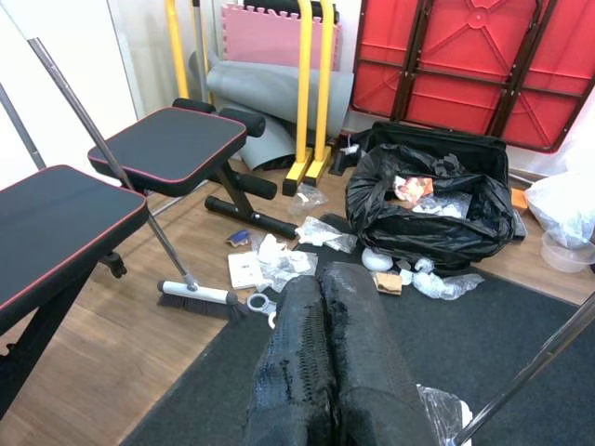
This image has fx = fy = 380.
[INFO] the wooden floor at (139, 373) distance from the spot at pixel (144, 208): 18.0 in
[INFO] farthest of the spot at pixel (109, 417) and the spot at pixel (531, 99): the spot at pixel (531, 99)
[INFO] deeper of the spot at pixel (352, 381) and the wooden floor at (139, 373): the wooden floor at (139, 373)
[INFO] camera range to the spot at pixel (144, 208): 28.2 in
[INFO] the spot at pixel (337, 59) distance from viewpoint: 63.2 in
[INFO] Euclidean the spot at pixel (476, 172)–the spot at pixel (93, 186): 45.5 in
